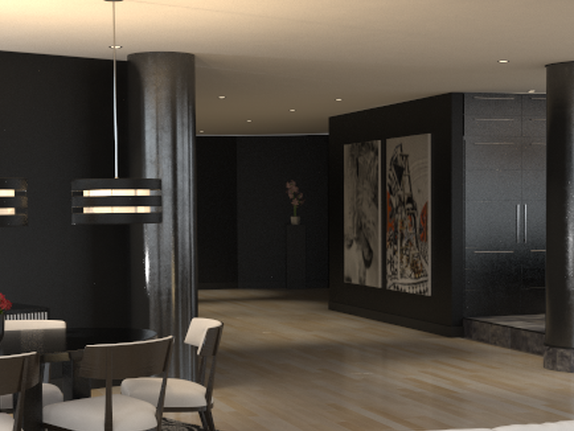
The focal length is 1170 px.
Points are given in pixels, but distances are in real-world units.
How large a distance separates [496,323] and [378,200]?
2.93 meters

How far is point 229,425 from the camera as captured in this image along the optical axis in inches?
315

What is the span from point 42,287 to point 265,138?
1185 cm

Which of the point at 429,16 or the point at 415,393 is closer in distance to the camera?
the point at 429,16

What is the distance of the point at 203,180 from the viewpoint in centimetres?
2064

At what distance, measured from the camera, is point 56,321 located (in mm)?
7264

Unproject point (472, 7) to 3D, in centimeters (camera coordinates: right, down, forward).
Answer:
(116, -130, 742)

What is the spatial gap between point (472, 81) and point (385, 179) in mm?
2999

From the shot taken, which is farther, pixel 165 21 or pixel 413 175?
pixel 413 175

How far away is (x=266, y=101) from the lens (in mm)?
13932

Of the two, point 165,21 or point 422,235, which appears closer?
point 165,21

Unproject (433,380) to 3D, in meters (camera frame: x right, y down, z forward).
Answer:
(1.25, 1.41, 10.01)

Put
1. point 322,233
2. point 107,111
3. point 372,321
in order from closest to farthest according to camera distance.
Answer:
point 107,111 → point 372,321 → point 322,233

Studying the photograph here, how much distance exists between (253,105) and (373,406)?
648cm

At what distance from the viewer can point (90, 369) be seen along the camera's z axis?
5.99m

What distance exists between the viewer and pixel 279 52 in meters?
9.45

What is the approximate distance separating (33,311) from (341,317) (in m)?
7.41

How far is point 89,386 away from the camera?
669 centimetres

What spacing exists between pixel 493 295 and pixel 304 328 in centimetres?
235

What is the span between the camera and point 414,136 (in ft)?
45.6

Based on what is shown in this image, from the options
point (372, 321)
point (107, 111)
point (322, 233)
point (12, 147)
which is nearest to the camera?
point (12, 147)

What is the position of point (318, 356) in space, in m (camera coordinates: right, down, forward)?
(0.31, 1.40, 11.59)

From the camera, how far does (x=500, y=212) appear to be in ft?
43.6
